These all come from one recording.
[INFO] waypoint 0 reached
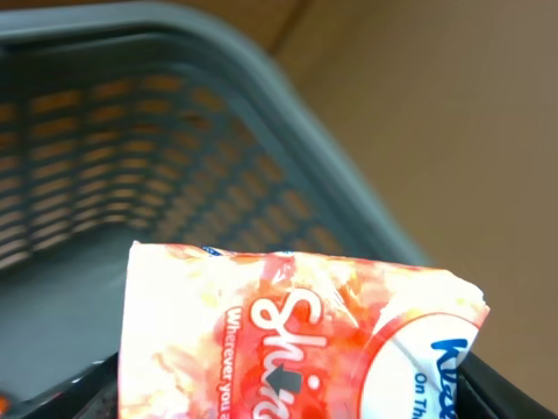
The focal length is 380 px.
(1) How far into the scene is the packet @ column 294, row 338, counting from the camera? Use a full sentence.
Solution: The range from the camera to the packet @ column 294, row 338 is 2.7 inches.
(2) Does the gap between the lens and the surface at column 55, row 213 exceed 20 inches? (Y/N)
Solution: N
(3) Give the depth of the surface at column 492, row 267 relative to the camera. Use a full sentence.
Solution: By my estimate, the surface at column 492, row 267 is 21.1 inches from the camera.
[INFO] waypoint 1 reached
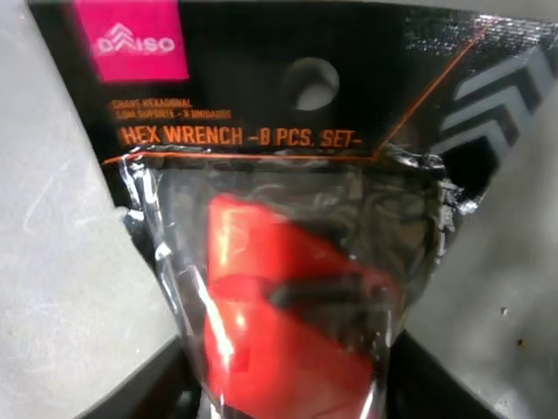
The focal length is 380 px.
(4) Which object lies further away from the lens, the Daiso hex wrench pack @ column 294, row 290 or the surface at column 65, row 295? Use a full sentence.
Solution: Checking the Daiso hex wrench pack @ column 294, row 290 against the surface at column 65, row 295, the farther from the camera turns out to be the surface at column 65, row 295.
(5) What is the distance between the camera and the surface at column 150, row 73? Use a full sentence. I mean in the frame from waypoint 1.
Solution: By my estimate, the surface at column 150, row 73 is 2.5 inches from the camera.
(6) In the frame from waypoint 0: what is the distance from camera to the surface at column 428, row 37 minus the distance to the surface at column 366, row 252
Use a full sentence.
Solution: The offset in depth of the surface at column 428, row 37 relative to the surface at column 366, row 252 is 9.1 inches.
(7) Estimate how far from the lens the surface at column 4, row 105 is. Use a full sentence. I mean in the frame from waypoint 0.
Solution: The estimated depth of the surface at column 4, row 105 from the camera is 8.0 inches.
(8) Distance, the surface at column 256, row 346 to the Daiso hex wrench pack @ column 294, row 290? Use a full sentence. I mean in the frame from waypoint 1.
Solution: Measured in 3D, the distance from the surface at column 256, row 346 to the Daiso hex wrench pack @ column 294, row 290 is 0.5 inches.
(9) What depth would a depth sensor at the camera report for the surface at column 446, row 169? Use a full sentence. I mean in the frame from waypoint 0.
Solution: The distance between the lens and the surface at column 446, row 169 is 21.3 inches.
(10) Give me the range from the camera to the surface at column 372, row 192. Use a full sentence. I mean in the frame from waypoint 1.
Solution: From the lens, the surface at column 372, row 192 is about 2.8 inches away.
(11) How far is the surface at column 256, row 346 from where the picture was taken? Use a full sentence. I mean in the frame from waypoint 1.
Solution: From where the picture was taken, the surface at column 256, row 346 is about 2.7 inches away.
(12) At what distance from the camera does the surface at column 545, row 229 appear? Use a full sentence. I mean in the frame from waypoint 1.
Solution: Seen from the camera, the surface at column 545, row 229 lies at a depth of 3.3 inches.
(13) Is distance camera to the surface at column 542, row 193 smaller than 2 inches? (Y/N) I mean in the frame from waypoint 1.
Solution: N
